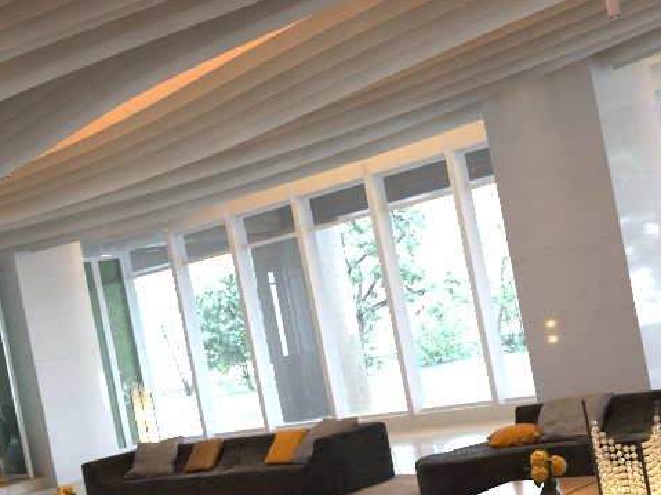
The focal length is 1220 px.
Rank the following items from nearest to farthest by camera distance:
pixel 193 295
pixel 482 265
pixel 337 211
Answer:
pixel 482 265
pixel 337 211
pixel 193 295

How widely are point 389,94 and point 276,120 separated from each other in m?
1.27

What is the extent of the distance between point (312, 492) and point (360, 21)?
14.5ft

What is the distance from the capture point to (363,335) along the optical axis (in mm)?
17246

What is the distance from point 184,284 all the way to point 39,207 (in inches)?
215

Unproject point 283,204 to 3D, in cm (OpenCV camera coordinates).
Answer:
(-69, -62, 1793)

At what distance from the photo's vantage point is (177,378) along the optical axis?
19822 millimetres

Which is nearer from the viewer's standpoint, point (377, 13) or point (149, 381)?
point (377, 13)

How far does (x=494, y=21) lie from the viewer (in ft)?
30.1

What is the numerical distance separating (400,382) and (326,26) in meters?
8.23

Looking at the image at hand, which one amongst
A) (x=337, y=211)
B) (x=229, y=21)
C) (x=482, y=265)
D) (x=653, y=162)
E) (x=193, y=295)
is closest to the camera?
(x=229, y=21)

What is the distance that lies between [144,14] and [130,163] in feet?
18.5

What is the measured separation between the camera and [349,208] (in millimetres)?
17240

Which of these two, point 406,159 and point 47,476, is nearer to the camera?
point 406,159

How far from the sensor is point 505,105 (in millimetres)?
12417

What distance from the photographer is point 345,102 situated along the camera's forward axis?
12314 millimetres

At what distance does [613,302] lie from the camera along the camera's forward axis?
1181cm

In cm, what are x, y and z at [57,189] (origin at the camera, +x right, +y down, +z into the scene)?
(-308, -65, 1377)

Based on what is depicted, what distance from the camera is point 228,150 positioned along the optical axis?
13.4 m

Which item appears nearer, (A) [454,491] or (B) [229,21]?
(B) [229,21]

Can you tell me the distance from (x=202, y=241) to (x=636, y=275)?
8.90m

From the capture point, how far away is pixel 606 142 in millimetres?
11794

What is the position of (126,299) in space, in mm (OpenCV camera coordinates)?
(-3367, 863, 20029)
